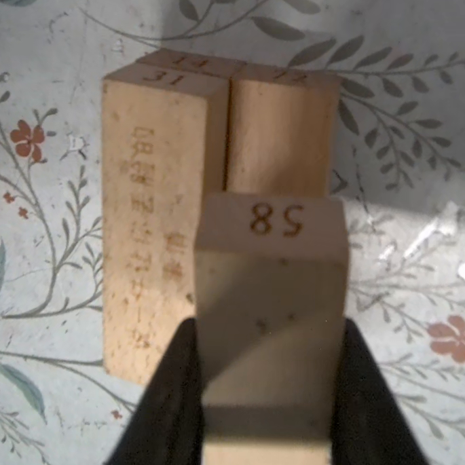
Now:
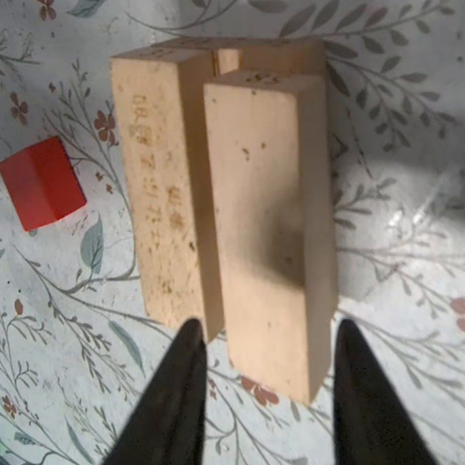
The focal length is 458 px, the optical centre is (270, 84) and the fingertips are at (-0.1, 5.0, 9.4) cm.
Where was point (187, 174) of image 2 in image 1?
[199, 220]
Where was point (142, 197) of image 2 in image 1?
[126, 243]
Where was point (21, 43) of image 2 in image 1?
out of view
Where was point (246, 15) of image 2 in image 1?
[249, 37]
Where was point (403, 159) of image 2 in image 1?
[404, 198]
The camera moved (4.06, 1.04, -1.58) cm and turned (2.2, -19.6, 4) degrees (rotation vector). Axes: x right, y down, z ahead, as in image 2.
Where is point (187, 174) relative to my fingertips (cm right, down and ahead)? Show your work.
Match in image 1: (199, 220)
Lens distortion: small
Corrected for the turn = (199, 220) rotated by (-2.2, 19.6, -4) degrees = (368, 240)
Shift in x = 368 - 187 = 181 px
Pixels from centre = 368 - 270 = 98 px
Depth = (focal length * move right - pixels from centre * move ahead) / shift = (458 * 4.06 - 98 * (-1.58)) / 181 = (1859.48 - (-154.84)) / 181 = 2014.32 / 181 = 11.1 cm
Right of the camera ≈ -2.0 cm
Down from the camera ≈ 2.0 cm
From the fingertips = (right, down, depth) - fingertips = (-2.0, 2.0, 11.1) - (-0.1, 5.0, 9.4) = (-1.9, -3.0, 1.7) cm
Would closing now pinch that exact spot? no
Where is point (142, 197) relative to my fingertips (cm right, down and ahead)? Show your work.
Match in image 1: (126, 243)
Lens distortion: small
Corrected for the turn = (126, 243) rotated by (-2.2, 19.6, -4) degrees = (298, 260)
Shift in x = 298 - 142 = 156 px
Pixels from centre = 298 - 270 = 28 px
Depth = (focal length * move right - pixels from centre * move ahead) / shift = (458 * 4.06 - 28 * (-1.58)) / 156 = (1859.48 - (-44.24)) / 156 = 1903.72 / 156 = 12.2 cm
Right of the camera ≈ -3.4 cm
Down from the camera ≈ 2.8 cm
From the fingertips = (right, down, depth) - fingertips = (-3.4, 2.8, 12.2) - (-0.1, 5.0, 9.4) = (-3.3, -2.2, 2.8) cm
Would closing now pinch that exact spot? no
